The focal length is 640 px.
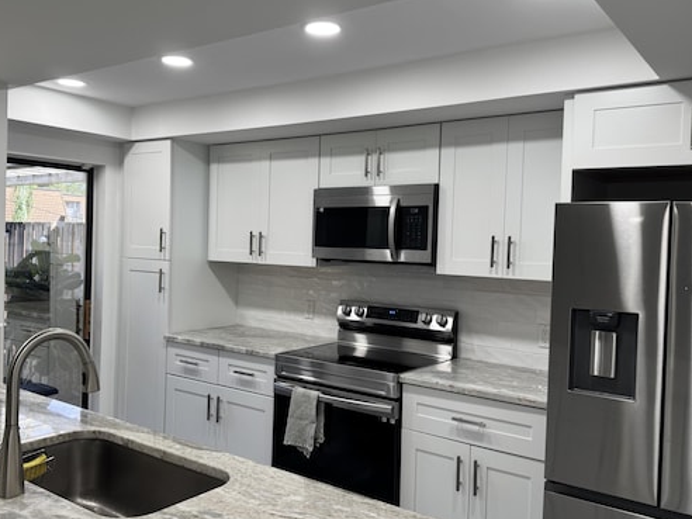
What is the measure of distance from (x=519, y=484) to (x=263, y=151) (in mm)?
2279

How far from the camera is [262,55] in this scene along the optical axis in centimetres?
275

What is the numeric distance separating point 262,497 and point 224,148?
9.33 ft

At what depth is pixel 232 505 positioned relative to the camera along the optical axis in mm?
1409

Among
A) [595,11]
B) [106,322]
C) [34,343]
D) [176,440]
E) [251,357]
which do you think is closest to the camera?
[34,343]

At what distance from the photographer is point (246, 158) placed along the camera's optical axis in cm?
385

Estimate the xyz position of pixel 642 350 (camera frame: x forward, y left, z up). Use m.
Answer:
(2.15, -0.98, -0.30)

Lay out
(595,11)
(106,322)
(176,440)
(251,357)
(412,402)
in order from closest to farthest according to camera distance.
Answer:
(176,440) < (595,11) < (412,402) < (251,357) < (106,322)

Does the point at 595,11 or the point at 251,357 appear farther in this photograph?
the point at 251,357

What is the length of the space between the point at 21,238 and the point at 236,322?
1438mm

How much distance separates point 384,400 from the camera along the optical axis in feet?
9.53

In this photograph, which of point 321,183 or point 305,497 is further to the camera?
point 321,183

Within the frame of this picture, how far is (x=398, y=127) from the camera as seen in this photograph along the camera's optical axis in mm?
3246

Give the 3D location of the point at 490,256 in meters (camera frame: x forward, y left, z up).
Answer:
(2.98, -0.67, 0.01)

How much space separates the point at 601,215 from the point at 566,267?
216 millimetres

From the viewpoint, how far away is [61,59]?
215 cm

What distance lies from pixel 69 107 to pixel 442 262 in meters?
2.22

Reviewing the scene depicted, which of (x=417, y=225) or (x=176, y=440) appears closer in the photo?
(x=176, y=440)

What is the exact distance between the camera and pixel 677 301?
2097 millimetres

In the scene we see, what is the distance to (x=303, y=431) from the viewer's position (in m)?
3.13

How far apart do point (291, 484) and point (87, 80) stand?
8.13ft

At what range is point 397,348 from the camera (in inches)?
139

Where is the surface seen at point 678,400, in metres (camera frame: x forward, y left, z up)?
(2.09, -1.06, -0.45)
